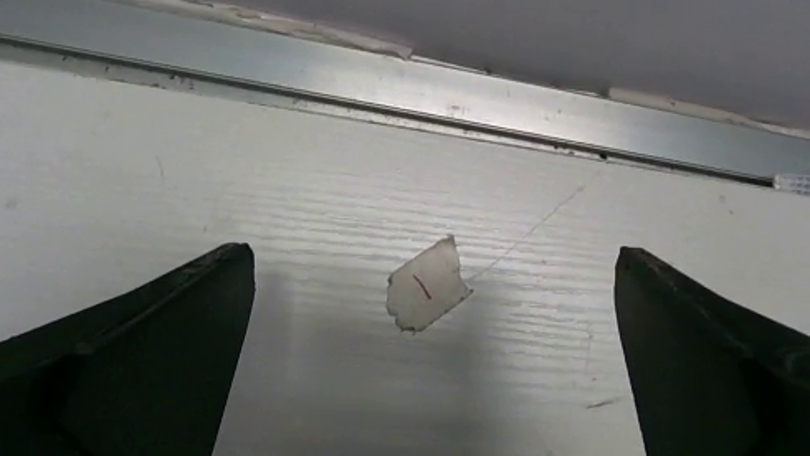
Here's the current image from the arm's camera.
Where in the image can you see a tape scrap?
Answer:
(427, 285)
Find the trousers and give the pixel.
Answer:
I can't tell, because I don't see any trousers.
